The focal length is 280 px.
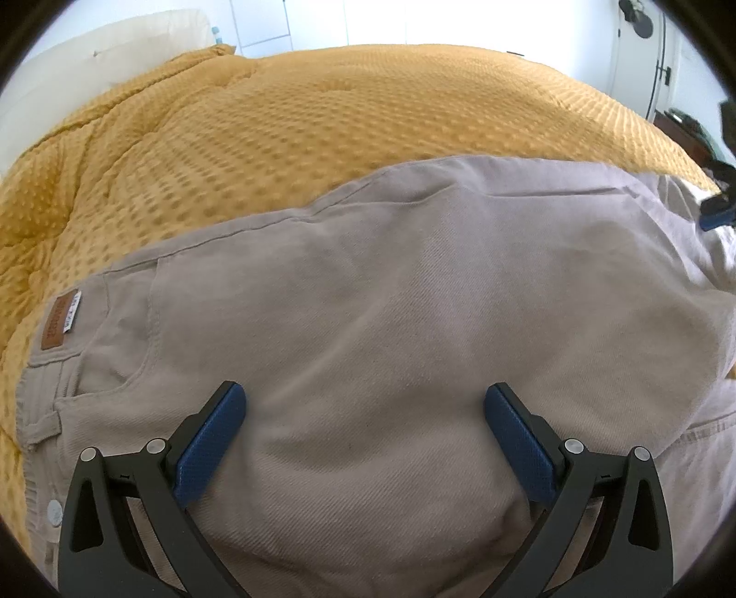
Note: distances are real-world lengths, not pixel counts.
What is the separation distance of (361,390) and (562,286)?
131 millimetres

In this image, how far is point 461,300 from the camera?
0.13 metres

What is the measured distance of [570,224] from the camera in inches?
6.33

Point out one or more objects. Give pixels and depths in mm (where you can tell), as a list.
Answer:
- mustard bedspread [276, 129]: 241 mm
- white pillow [115, 51]

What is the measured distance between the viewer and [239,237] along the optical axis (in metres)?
0.15

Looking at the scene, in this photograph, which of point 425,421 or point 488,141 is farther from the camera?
point 488,141

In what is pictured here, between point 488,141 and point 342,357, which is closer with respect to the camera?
point 342,357

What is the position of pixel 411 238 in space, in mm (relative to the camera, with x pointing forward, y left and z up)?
(151, -27, 37)

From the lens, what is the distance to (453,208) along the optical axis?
0.524 ft

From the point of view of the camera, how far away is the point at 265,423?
0.341ft

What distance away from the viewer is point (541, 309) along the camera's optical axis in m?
0.13

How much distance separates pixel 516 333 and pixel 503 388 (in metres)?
0.04

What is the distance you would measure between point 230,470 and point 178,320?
7.4cm

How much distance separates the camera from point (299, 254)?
14.4 centimetres

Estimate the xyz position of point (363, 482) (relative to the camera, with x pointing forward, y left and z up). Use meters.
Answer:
(0.090, 0.000, -0.066)

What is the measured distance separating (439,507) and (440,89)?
0.46 m

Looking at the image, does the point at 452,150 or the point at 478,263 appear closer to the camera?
the point at 478,263

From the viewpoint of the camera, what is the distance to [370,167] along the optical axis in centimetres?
18.7
